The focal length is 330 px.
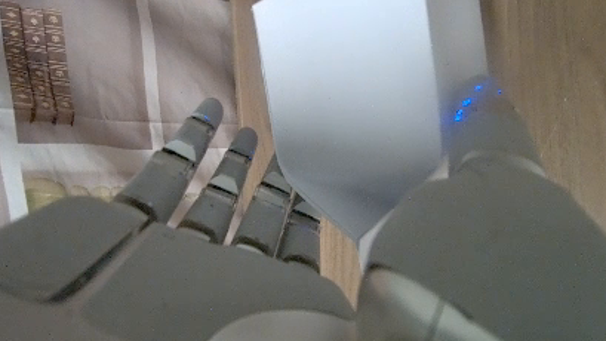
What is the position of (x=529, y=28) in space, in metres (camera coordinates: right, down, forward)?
(0.150, -0.087, 0.227)

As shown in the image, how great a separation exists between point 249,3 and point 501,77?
0.36 m

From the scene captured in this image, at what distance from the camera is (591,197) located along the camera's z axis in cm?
20.9

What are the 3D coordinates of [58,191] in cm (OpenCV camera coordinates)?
(-27.4, 2.2, 35.9)

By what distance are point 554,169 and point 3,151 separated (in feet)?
1.60

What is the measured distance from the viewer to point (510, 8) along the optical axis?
0.766ft

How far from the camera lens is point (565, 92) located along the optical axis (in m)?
0.22

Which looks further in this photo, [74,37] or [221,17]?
[221,17]

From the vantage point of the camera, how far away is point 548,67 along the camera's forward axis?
0.22 m

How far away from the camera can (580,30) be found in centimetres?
20.8

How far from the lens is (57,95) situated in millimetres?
371

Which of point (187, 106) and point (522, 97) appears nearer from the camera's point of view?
point (522, 97)

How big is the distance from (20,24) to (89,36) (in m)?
0.07

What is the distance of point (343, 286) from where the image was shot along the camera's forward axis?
14.39 inches

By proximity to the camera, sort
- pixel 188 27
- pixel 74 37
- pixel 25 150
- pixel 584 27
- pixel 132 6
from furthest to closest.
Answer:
pixel 188 27 → pixel 132 6 → pixel 74 37 → pixel 25 150 → pixel 584 27

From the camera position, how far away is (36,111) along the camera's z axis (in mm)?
351

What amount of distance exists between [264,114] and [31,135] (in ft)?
0.88

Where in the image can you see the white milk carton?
[366,88]
